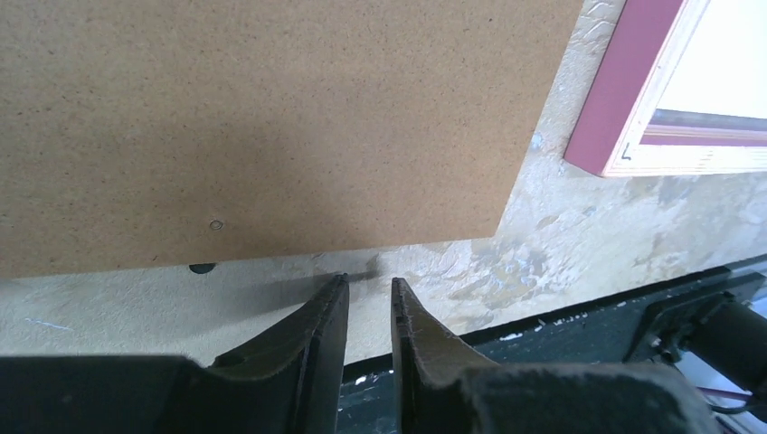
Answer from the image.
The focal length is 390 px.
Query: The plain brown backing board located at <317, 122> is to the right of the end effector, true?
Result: No.
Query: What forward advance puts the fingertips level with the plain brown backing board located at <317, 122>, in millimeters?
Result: 10
